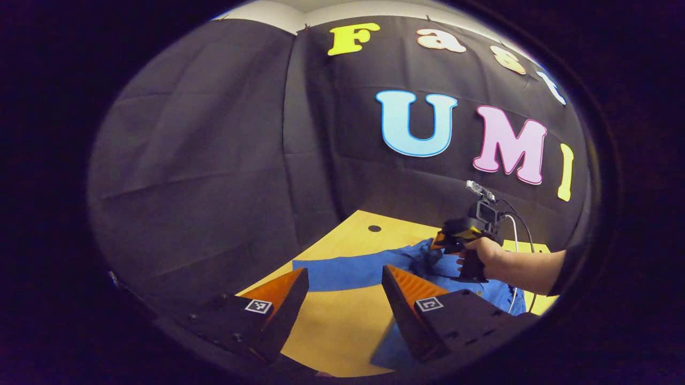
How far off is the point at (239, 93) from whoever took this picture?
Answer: 480 millimeters
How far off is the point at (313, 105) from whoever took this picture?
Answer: 739 millimeters
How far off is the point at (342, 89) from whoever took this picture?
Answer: 648 millimeters
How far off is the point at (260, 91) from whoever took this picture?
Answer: 549 millimeters
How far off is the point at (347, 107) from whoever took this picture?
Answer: 679 millimeters
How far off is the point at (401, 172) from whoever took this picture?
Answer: 686 millimeters
